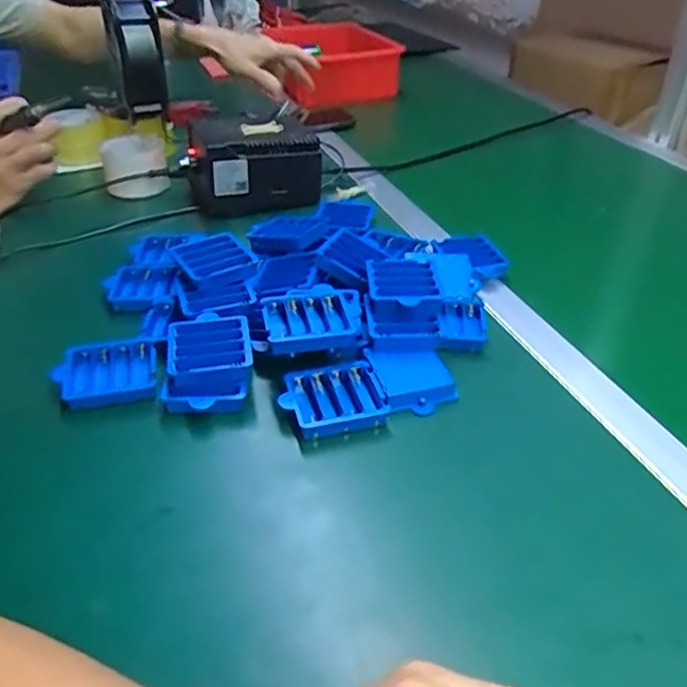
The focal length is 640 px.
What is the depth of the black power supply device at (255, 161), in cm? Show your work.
Edge pixels: (187, 170), (322, 170)
Real size ≈ 16.4 cm
Size in the image = 322 - 187 = 135 px
Distance = focal length * real size / size in the image = 640 * 16.4 / 135 = 77.7 cm
